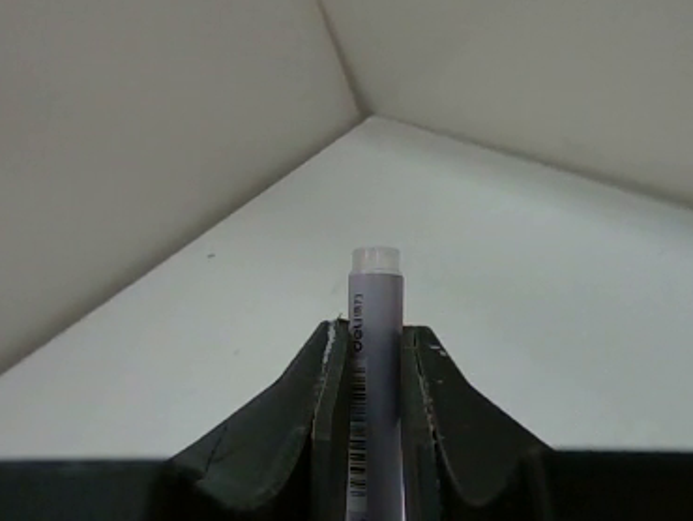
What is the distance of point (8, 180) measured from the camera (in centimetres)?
61.8

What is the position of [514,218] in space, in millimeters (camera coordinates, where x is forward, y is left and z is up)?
(555, -127, 32)

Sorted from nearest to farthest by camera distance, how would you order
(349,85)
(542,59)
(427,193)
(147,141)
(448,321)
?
(448,321) → (542,59) → (427,193) → (147,141) → (349,85)

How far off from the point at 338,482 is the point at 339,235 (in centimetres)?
51.9

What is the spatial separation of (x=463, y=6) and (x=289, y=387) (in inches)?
20.02

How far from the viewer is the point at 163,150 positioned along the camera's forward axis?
688mm

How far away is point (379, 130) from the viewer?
0.75 m

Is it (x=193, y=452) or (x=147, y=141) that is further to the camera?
(x=147, y=141)

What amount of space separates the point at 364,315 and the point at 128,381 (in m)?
0.46

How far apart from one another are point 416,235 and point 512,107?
0.13m

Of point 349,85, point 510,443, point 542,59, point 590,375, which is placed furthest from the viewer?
point 349,85

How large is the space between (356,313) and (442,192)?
482 mm

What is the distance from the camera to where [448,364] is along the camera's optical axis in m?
0.12

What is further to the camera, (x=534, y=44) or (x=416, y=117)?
(x=416, y=117)

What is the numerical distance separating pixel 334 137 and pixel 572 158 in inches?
11.69

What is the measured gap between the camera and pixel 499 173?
60.8 centimetres

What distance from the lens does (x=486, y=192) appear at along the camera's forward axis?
59.5 cm

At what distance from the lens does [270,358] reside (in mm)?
529

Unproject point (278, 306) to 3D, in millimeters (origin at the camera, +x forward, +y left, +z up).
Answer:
(576, 52, -35)

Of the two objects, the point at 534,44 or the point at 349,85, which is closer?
the point at 534,44

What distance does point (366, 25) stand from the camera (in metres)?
0.69

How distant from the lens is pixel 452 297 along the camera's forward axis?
51.2 cm

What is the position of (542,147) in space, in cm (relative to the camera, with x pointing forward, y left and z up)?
(59.0, -15.9, 9.2)
